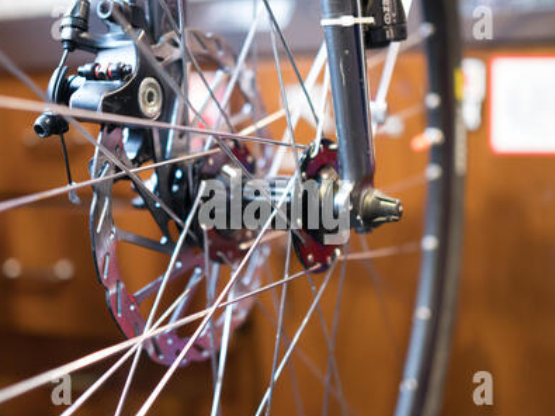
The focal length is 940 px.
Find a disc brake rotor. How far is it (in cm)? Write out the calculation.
Location: (177, 200)
Edge pixels: (158, 360), (188, 31)
Size in pixels = sqrt((188 - 158)^2 + (360 - 31)^2) = 330 px
Real size ≈ 15.8 cm
Depth = focal length * real size / size in pixels = 940 * 15.8 / 330 = 45.0 cm
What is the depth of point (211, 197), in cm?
46.1
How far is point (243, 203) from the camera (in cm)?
46.7
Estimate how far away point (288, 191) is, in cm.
45.8
